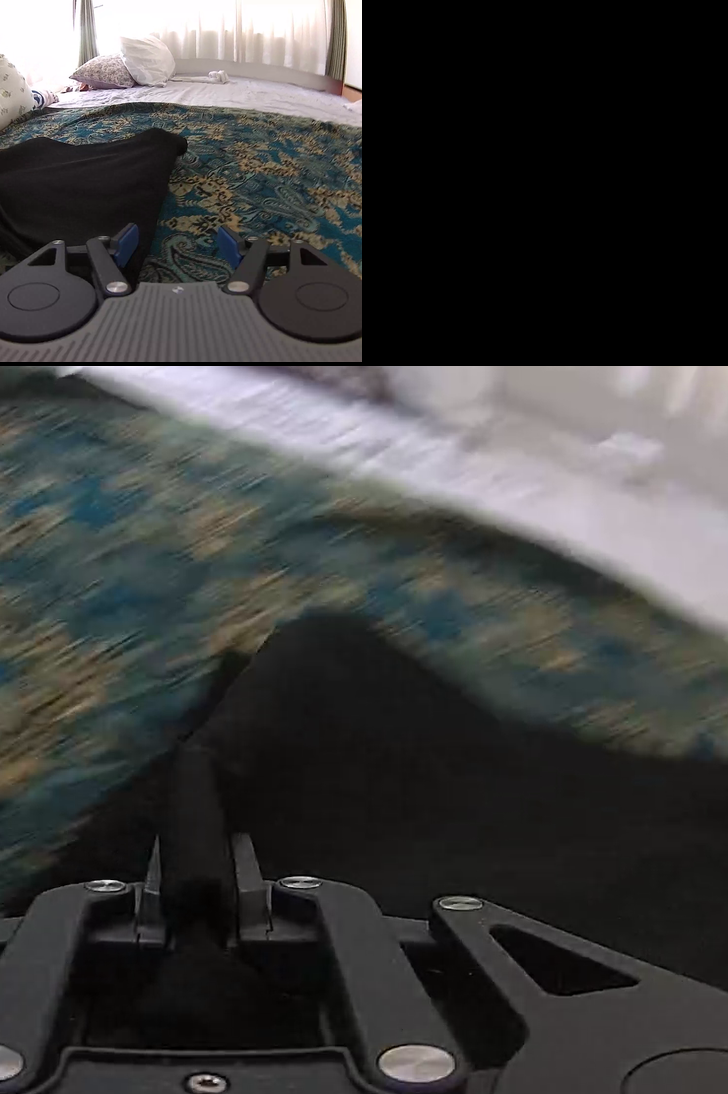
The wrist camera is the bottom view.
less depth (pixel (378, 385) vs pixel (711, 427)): pixel (378, 385)
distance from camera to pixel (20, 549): 36.7 centimetres
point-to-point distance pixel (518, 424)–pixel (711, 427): 58.3 centimetres
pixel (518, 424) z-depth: 138.3 centimetres
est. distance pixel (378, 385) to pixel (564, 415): 73.3 centimetres
